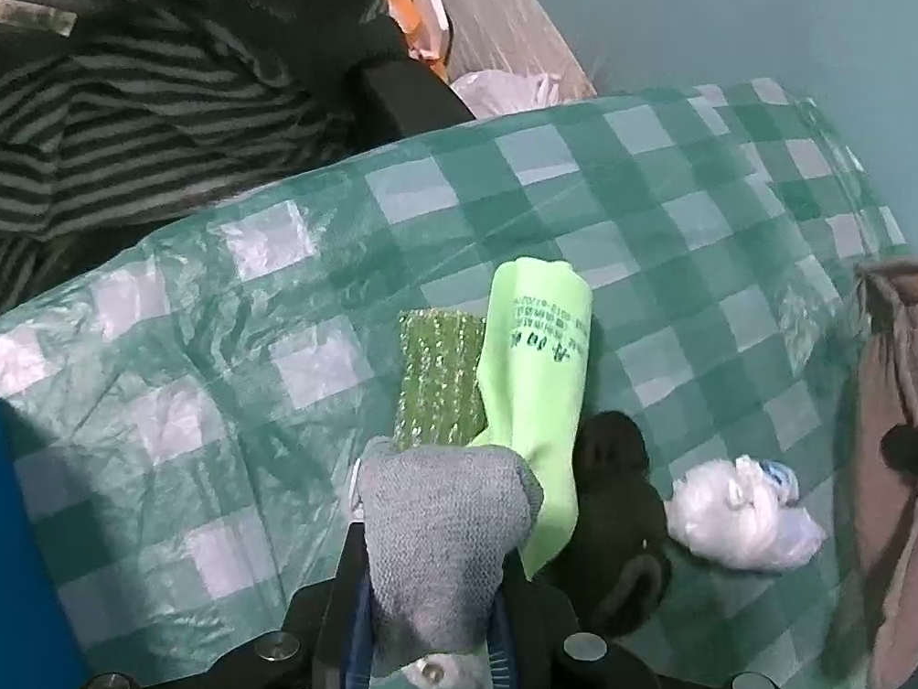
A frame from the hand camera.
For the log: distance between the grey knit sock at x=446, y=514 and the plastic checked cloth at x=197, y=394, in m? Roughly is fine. 0.15 meters
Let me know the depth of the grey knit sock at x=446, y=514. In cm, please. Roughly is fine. 10 centimeters
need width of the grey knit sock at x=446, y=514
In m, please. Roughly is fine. 0.03 meters
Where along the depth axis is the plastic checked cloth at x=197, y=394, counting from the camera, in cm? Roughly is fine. 22 centimeters
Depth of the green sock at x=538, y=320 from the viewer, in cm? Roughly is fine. 21 centimeters
